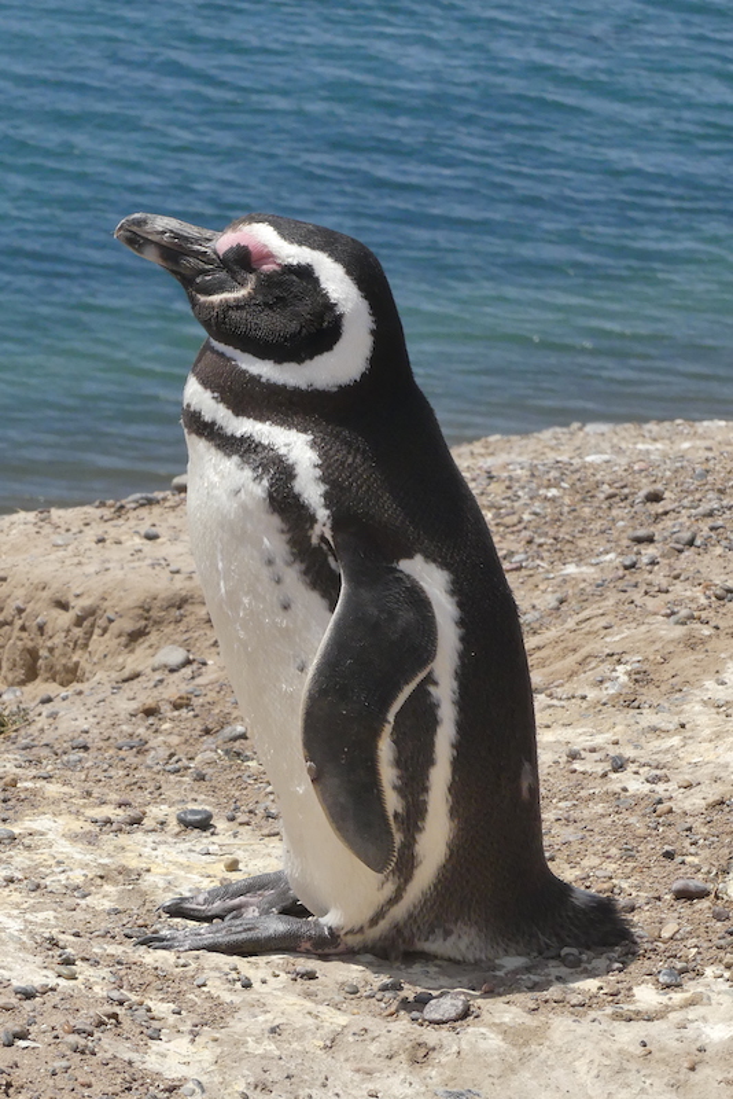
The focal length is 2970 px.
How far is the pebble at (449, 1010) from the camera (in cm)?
672.7
